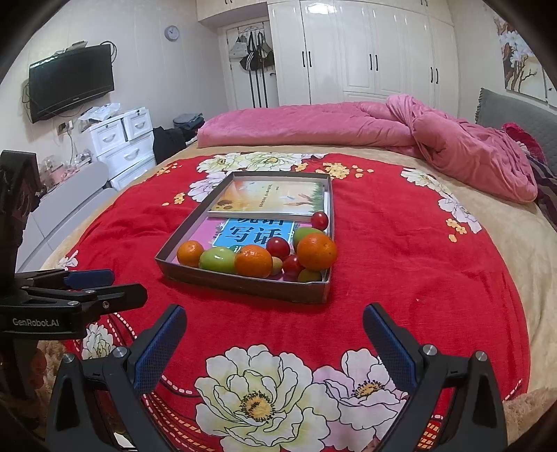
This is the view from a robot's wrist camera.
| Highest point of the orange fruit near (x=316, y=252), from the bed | 58 mm |
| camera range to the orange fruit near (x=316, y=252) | 209 mm |
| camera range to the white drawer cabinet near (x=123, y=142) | 1096 mm |
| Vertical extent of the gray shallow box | 31 mm |
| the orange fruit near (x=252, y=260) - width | 42 mm |
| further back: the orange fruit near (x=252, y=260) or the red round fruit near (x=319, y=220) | the red round fruit |
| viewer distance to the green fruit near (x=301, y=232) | 263 mm |
